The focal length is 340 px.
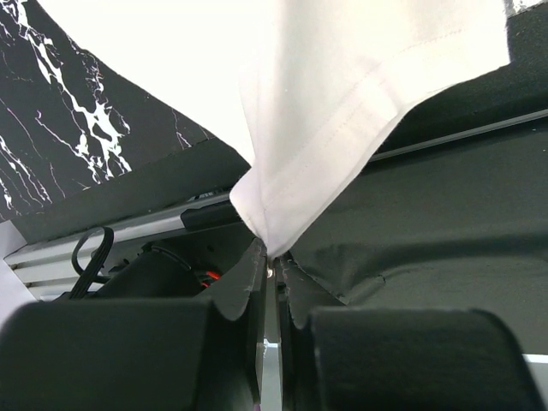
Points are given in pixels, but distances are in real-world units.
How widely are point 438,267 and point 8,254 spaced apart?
0.493 m

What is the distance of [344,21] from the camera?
13.4 centimetres

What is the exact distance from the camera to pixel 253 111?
16.0cm

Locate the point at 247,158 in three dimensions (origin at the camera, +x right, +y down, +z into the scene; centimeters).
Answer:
(-1.6, -2.9, 19.3)

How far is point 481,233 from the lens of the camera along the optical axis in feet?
0.508

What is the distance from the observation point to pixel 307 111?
5.84 inches

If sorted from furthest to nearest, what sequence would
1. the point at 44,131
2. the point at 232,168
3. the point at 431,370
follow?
the point at 44,131 > the point at 232,168 > the point at 431,370

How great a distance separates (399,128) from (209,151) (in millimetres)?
110

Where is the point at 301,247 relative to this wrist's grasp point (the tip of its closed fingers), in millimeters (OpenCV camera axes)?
(18, 5, 55)

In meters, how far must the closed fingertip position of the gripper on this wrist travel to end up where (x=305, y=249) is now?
0.058

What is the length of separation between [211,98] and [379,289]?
0.145 metres

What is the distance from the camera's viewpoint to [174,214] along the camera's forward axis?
24.4 cm

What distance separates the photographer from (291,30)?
13.8cm

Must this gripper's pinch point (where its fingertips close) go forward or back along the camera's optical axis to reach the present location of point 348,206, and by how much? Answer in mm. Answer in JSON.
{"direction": "forward", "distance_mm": 29}

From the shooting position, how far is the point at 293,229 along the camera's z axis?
15.1 cm

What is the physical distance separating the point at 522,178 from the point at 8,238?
1.709ft

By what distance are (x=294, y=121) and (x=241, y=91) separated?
3.7 cm

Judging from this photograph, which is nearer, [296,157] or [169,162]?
[296,157]

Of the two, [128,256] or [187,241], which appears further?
[128,256]

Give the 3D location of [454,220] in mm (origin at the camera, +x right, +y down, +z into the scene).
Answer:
(85, 6, 158)

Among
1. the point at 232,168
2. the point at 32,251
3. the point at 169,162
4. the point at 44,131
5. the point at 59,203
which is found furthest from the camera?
the point at 32,251

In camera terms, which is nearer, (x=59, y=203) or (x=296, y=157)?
(x=296, y=157)

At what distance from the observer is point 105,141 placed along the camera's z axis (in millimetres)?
235

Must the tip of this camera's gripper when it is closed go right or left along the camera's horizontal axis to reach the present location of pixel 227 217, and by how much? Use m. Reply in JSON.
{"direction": "left", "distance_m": 0.029}

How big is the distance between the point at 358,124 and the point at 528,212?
0.271 feet

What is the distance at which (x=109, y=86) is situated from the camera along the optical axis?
20.8cm

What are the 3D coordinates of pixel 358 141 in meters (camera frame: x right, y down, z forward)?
(0.038, -0.030, 0.151)
